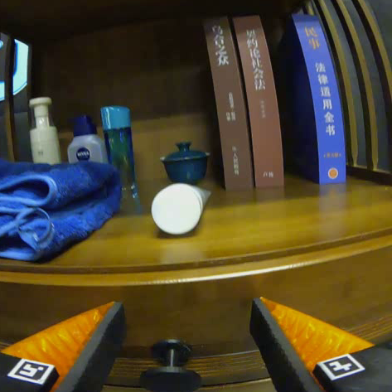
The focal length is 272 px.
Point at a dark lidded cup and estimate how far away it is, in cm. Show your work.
Location: (185, 165)
Endpoints: (161, 160), (207, 165)
Size in pixels = √((207 - 161)² + (165 - 160)²) = 46 px
Real size ≈ 6.4 cm
Distance = focal length · real size / size in pixels = 272 · 6.4 / 46 = 37.8 cm
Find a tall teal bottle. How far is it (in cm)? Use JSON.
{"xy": [120, 143], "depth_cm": 35.8}
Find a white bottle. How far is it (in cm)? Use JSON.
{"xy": [44, 130], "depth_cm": 35.9}
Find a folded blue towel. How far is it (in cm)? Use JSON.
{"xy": [17, 205], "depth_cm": 18.2}
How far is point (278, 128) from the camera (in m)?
0.311
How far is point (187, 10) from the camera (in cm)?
40.0
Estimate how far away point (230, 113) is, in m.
0.309
